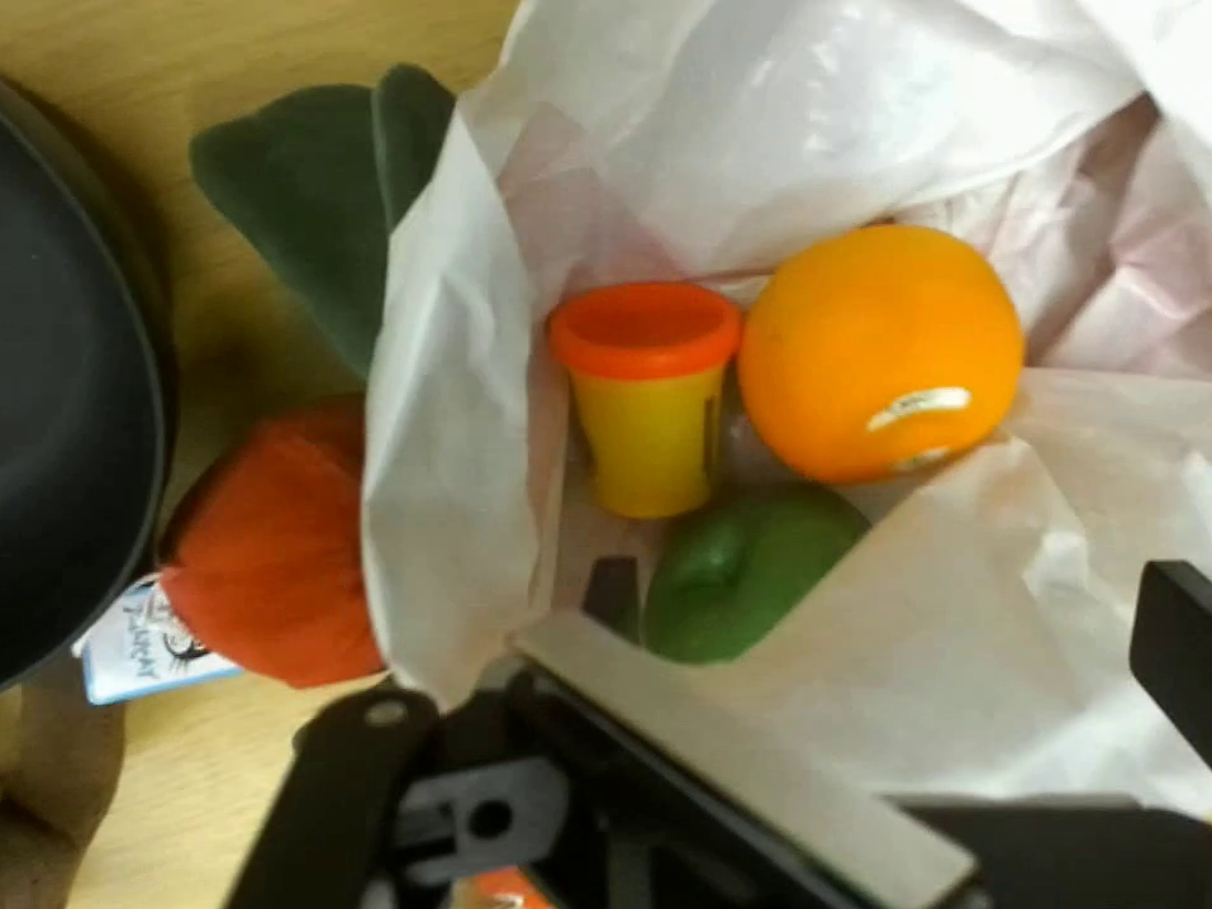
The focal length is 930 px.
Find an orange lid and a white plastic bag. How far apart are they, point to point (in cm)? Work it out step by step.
Orange lid: at (651, 331), depth ≈ 24.8 cm
White plastic bag: at (695, 131), depth ≈ 24.3 cm
Offset in the image plane ≈ 5.3 cm
Depth offset = 24.8 - 24.3 = 0.5 cm
Straight-line distance = sqrt(offset in the image plane^2 + depth offset^2) = sqrt(5.3^2 + 0.5^2) = 5.3 cm
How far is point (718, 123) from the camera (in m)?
0.24
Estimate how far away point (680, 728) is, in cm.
9.6
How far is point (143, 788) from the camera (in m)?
0.31
